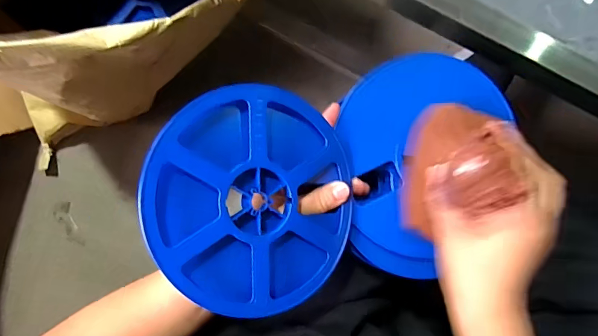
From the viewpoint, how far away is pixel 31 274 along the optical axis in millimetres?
756

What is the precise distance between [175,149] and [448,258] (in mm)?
226

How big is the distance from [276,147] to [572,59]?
0.282m

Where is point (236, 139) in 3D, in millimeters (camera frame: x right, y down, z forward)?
(-49, -21, 306)

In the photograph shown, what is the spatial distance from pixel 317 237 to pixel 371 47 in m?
0.529

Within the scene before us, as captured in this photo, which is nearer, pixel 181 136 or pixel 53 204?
pixel 181 136

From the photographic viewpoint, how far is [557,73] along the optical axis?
0.413 metres

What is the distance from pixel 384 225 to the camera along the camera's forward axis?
14.58 inches

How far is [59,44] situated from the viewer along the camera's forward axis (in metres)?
0.411

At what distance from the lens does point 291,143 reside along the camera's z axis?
0.332 m

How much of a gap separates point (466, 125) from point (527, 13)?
13.4 centimetres

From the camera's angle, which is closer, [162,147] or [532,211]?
[162,147]

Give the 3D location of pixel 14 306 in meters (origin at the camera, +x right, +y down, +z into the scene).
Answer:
(-0.587, 0.284, 0.746)

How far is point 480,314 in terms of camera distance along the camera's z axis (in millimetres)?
320

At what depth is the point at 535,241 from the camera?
320 mm

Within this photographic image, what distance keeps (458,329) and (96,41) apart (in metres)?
0.451

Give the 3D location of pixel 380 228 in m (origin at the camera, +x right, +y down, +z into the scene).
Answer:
(0.070, 0.055, 0.370)

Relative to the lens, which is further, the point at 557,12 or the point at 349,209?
the point at 557,12

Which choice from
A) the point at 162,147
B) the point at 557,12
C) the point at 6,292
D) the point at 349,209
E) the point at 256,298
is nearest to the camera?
the point at 162,147

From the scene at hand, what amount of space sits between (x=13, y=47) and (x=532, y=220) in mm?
490

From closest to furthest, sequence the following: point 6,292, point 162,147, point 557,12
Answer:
point 162,147 → point 557,12 → point 6,292

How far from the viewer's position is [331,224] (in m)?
0.350

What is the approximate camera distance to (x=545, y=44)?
0.399m
